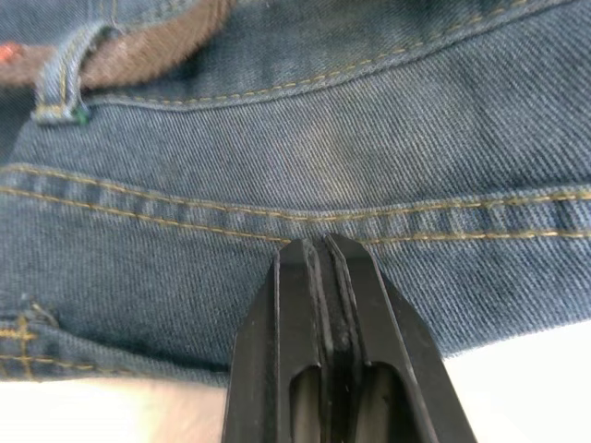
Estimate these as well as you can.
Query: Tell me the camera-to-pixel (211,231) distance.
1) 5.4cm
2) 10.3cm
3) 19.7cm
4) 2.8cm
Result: 2
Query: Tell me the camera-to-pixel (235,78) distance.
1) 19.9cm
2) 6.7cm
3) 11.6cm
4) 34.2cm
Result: 3
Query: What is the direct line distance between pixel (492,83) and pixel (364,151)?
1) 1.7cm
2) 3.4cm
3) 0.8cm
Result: 2
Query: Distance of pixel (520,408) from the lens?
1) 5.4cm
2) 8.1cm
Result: 2
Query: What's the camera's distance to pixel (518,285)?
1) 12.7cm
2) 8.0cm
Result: 2
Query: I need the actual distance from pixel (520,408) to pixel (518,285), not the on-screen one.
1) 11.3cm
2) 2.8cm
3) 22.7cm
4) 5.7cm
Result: 2
